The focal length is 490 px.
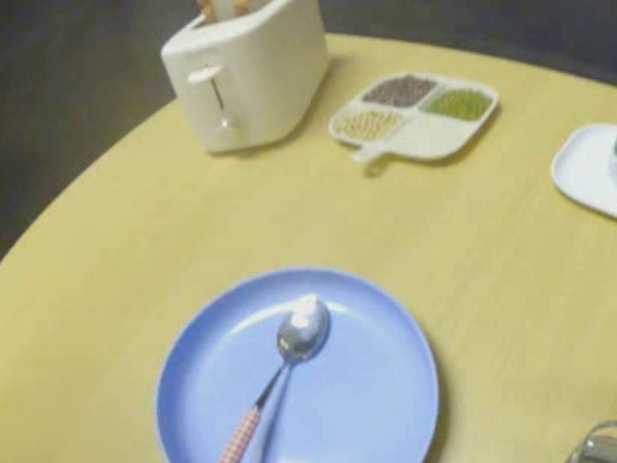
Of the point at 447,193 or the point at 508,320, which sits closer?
the point at 508,320

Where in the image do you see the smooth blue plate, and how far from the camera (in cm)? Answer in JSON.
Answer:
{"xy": [356, 404], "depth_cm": 32.0}

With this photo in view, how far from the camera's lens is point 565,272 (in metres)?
0.345

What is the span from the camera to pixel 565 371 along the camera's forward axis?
11.43 inches

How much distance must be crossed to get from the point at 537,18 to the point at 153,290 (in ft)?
1.980

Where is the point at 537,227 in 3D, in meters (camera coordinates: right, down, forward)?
(0.193, -0.006, 0.384)

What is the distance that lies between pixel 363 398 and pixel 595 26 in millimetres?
586

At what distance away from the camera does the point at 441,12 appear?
67.6cm

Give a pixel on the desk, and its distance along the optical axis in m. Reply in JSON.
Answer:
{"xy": [520, 312], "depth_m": 0.334}

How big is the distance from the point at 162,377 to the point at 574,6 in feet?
2.155

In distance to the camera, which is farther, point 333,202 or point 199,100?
point 199,100

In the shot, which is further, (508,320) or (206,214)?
(206,214)

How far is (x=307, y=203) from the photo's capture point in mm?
484

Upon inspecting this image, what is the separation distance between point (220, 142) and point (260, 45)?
0.142 meters

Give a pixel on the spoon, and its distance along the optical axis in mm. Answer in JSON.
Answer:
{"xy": [302, 330], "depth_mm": 363}

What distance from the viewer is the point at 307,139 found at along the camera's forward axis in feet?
1.842

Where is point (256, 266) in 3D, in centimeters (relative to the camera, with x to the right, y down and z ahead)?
(-4.8, 3.4, 44.7)

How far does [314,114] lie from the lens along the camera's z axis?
597 mm

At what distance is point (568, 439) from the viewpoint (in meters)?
0.257

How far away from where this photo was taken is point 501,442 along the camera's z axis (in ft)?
0.893
